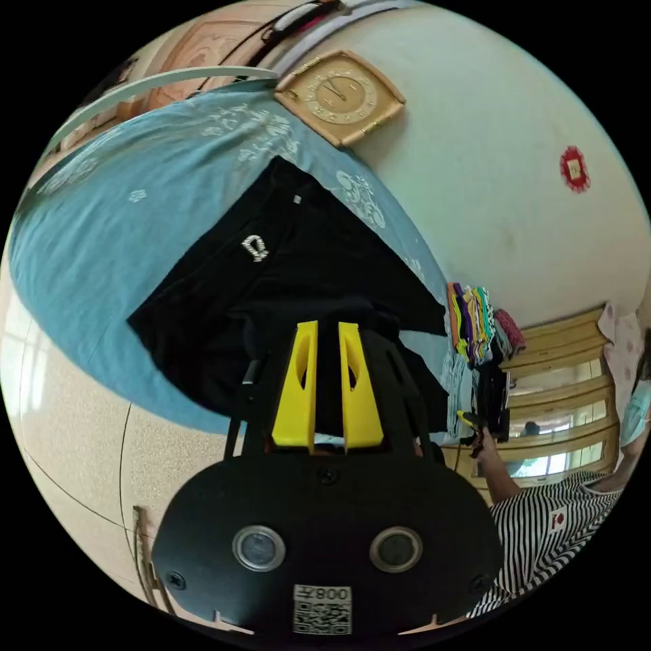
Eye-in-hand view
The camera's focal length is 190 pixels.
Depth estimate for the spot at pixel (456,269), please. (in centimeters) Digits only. 141.5
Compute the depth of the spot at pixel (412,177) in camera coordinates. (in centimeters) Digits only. 89.6
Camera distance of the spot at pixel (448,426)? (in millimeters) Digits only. 952
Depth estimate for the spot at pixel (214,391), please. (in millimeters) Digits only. 252
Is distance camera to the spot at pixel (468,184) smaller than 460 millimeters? No
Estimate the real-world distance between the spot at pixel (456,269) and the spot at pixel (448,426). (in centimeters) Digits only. 128.7
